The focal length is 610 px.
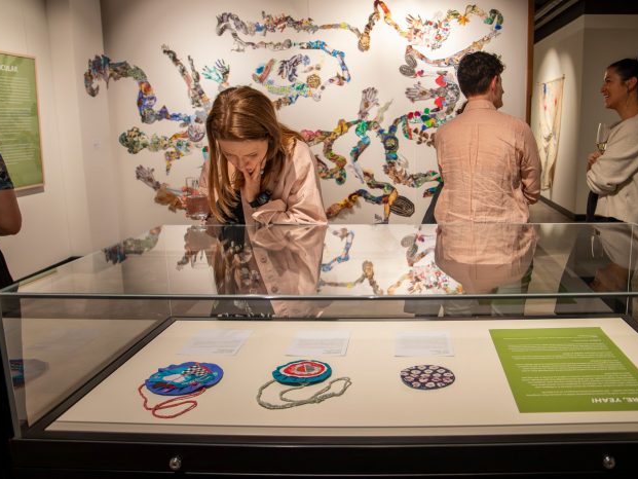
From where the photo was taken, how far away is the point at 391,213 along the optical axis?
5.71 meters

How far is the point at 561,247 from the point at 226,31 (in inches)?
177

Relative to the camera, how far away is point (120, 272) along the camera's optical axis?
155cm

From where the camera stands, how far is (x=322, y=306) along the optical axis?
195 cm

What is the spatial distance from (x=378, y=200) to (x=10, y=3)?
11.8 ft

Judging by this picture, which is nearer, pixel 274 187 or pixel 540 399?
pixel 540 399

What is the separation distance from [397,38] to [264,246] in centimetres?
409

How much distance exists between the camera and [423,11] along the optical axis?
536 centimetres

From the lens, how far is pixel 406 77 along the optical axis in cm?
543

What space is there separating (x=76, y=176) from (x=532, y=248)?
5.08 metres

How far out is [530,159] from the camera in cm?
285

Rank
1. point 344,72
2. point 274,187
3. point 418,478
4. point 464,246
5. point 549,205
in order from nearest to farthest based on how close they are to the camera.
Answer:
1. point 418,478
2. point 464,246
3. point 274,187
4. point 344,72
5. point 549,205

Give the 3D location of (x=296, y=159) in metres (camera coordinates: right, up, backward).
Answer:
(-0.09, 0.33, -2.50)

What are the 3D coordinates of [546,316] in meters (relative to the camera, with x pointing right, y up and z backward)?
(0.73, -0.25, -1.98)

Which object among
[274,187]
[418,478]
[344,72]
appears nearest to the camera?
[418,478]

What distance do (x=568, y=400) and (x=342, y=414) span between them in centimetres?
53

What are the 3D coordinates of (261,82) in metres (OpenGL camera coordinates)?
(-0.52, 1.42, -5.56)

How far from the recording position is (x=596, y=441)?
128 cm

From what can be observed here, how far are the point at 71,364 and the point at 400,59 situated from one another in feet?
14.6

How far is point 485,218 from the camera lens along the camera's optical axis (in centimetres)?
286

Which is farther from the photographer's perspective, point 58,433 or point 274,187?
point 274,187

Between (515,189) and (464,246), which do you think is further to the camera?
(515,189)

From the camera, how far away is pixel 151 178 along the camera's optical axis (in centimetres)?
590
